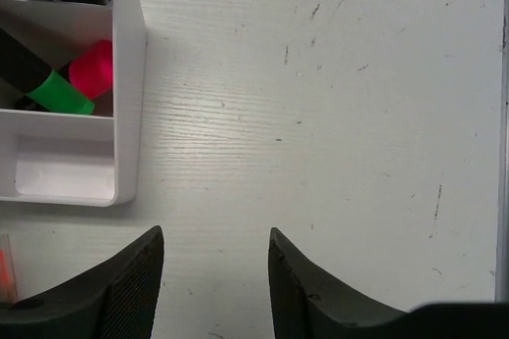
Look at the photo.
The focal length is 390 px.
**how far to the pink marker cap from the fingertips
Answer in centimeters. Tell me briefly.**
The distance from the fingertips to the pink marker cap is 14 centimeters.

